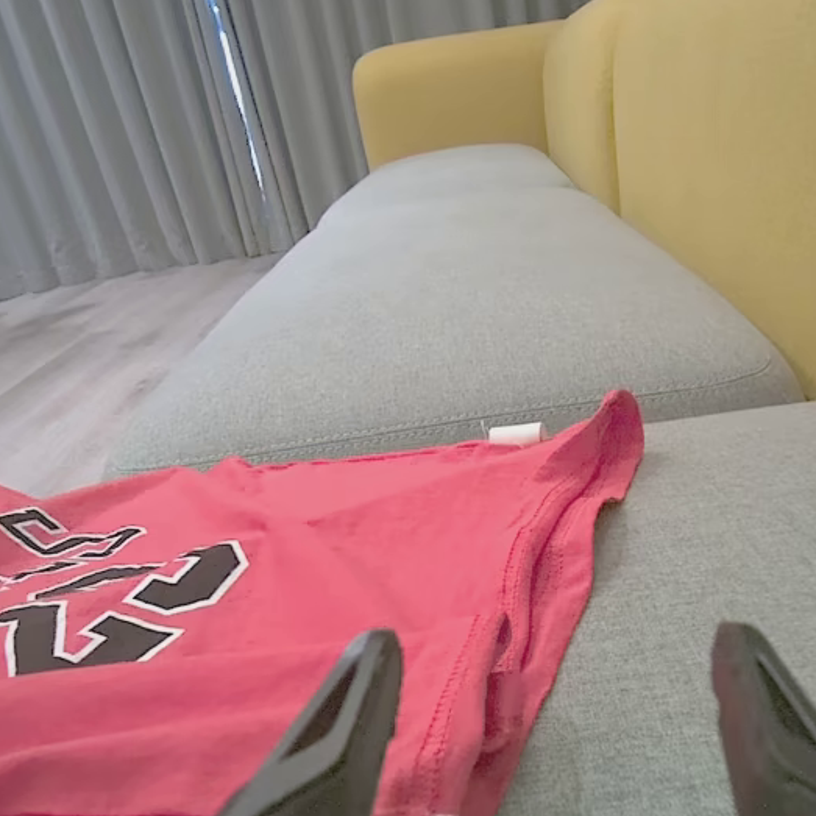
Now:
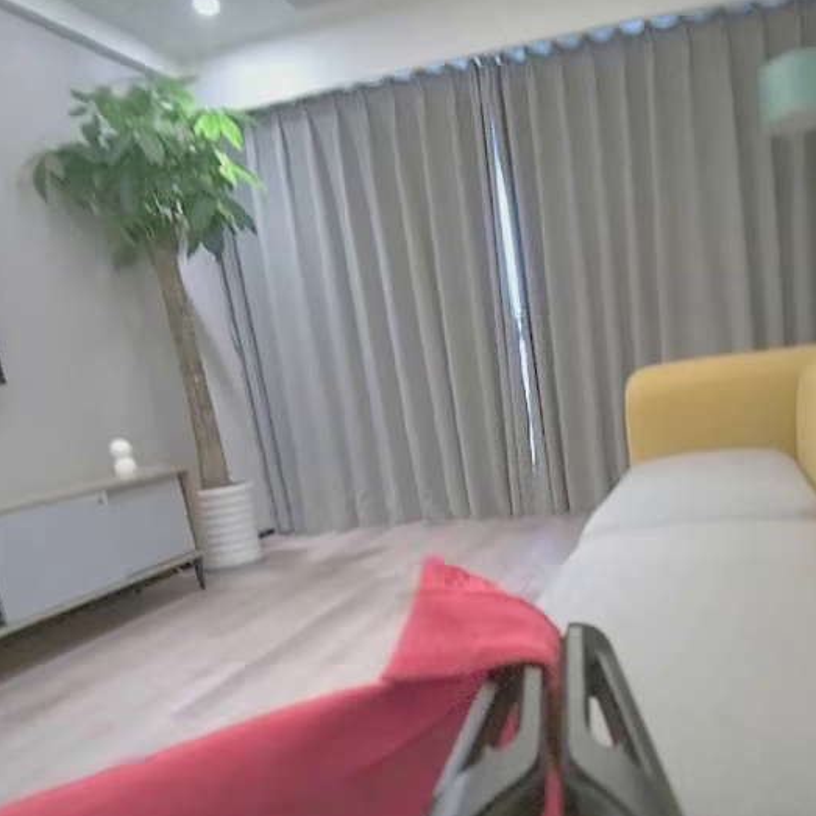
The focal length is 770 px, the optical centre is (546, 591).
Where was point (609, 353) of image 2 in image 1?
[332, 49]
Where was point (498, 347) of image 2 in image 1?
[193, 42]
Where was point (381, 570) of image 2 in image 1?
[95, 324]
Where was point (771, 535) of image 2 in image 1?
[515, 198]
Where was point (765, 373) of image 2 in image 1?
[507, 55]
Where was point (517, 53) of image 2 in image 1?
out of view
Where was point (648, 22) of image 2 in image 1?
out of view
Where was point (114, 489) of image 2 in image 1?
out of view
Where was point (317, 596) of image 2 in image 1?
[19, 360]
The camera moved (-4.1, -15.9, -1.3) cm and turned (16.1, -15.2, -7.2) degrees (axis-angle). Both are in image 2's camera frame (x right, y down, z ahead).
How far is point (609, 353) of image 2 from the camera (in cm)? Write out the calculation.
Match in image 1: (332, 49)
Lens distortion: too large to triangulate
Depth by eye ≈ 353.0 cm
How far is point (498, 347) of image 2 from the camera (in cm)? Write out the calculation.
Match in image 1: (193, 42)
Lens distortion: too large to triangulate
Depth by eye ≈ 362.9 cm
